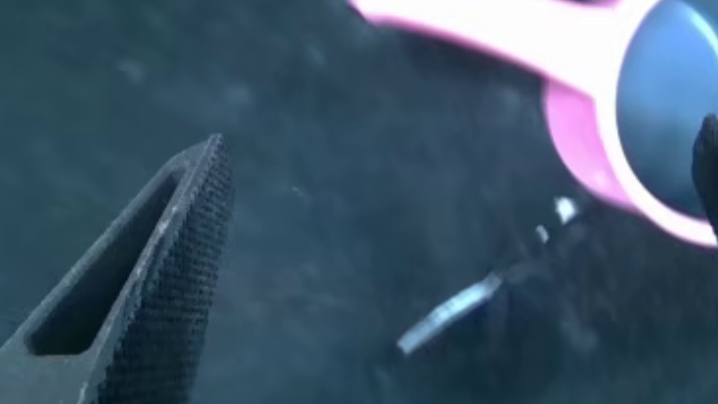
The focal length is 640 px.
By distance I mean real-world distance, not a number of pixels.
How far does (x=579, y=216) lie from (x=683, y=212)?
0.052 meters

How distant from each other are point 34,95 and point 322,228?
100 mm

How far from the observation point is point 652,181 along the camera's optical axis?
9.21 inches

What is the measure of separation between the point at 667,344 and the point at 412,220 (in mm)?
116

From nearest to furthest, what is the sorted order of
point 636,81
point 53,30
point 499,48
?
1. point 499,48
2. point 53,30
3. point 636,81

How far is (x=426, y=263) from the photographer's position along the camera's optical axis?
0.229 m

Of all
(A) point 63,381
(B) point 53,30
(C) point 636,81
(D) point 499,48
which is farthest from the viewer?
(C) point 636,81

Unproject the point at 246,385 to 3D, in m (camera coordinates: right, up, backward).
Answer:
(-0.038, -0.063, -0.227)

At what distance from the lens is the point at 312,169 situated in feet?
0.720

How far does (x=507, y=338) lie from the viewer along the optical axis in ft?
0.775

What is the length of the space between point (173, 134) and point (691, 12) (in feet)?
0.617

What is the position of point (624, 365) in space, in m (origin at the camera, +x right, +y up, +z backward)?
(0.104, -0.064, -0.243)

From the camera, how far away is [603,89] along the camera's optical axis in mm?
173

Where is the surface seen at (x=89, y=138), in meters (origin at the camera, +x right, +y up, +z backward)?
(-0.086, 0.021, -0.209)

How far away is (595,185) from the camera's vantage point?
0.227m

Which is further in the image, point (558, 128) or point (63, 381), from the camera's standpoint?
point (558, 128)

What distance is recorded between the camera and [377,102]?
0.219 meters

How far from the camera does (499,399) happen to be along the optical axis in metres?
0.239

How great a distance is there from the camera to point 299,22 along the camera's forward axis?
8.33 inches

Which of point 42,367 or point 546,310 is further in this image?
point 546,310

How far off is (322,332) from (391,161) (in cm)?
6.5

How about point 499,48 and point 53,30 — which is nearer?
point 499,48

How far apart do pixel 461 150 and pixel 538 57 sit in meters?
0.061
